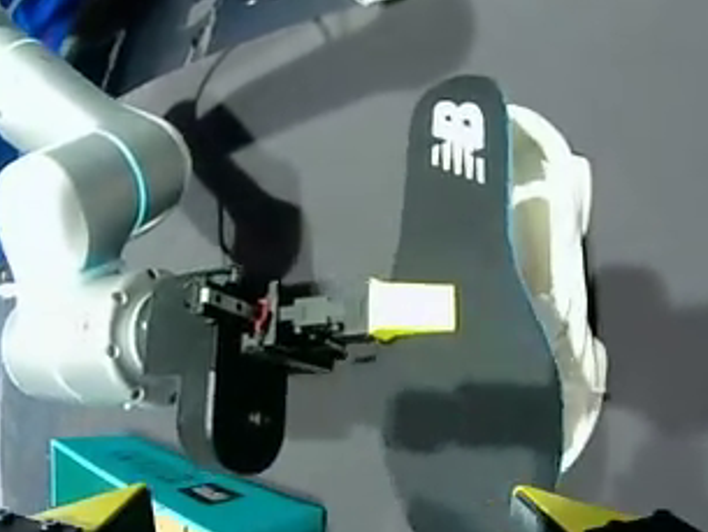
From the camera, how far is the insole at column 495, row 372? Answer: Around 8.0 inches
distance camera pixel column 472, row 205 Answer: Around 9.3 inches
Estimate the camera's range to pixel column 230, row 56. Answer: Around 27.7 inches
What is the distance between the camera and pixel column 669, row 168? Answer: Around 14.4 inches
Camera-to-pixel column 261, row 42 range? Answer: Around 26.4 inches
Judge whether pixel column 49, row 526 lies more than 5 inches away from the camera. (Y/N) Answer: N
